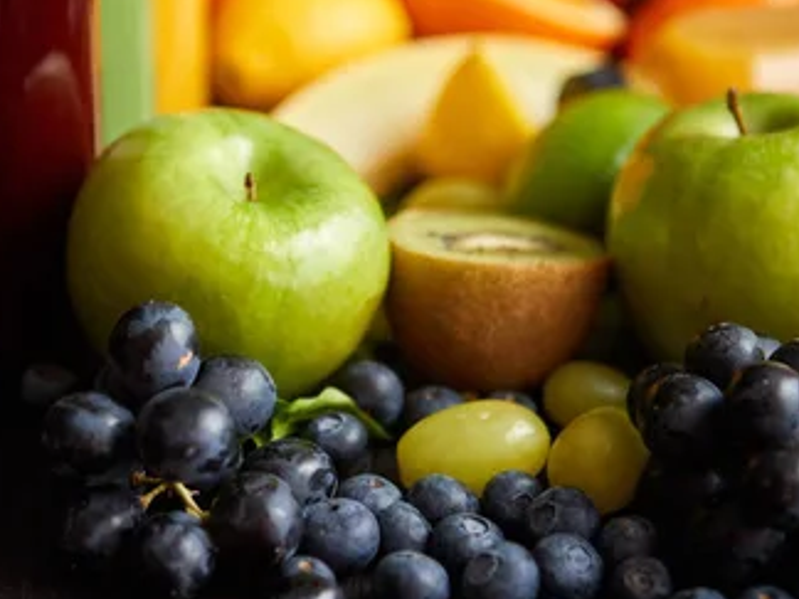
**distance camera the green apple located at (233, 240)
Use cm.**
71.9

**In this image, is the sliced yellow fruit located at (413, 92) narrower than 8.2 cm?**
Yes

**I need the width of the green apple located at (233, 240). Use cm.**
8.0

**How much distance separates the camera from the sliced yellow fruit located at (413, 92)? Use cm.**
87.3

